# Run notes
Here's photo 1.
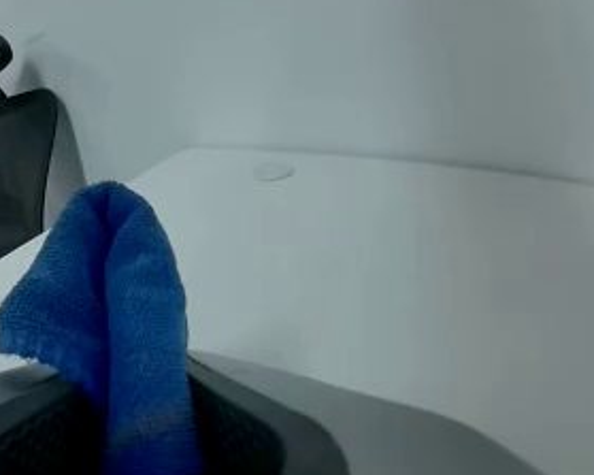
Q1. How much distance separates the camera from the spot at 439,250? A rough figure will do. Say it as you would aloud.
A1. Thirty centimetres.

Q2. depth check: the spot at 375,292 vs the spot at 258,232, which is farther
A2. The spot at 258,232.

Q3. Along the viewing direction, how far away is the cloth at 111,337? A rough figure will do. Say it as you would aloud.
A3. Eight centimetres.

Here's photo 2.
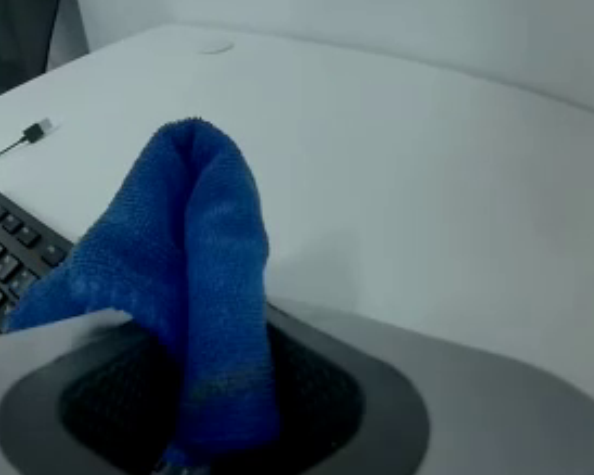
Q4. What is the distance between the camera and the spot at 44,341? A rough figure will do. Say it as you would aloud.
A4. Seven centimetres.

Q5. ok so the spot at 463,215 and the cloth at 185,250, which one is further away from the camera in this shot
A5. The spot at 463,215.

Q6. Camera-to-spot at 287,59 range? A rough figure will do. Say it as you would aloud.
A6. Thirty-nine centimetres.

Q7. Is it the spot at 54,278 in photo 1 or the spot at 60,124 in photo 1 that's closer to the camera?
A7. The spot at 54,278 in photo 1.

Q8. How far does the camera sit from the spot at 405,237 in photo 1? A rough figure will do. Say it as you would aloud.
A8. Thirty-two centimetres.

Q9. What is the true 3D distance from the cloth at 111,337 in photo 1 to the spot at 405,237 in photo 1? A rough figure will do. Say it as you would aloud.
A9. Twenty-eight centimetres.

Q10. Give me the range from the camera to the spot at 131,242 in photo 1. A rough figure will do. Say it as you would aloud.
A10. Nine centimetres.

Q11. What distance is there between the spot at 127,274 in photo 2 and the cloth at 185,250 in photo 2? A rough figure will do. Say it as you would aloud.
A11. Two centimetres.

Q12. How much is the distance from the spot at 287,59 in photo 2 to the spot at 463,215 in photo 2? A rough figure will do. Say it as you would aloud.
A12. Thirty centimetres.

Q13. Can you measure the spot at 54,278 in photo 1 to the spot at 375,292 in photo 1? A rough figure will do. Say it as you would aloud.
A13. Twenty-three centimetres.

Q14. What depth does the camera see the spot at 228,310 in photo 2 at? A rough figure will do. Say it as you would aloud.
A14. Nine centimetres.

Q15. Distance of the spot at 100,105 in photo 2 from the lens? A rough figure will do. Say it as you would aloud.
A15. Thirty-one centimetres.

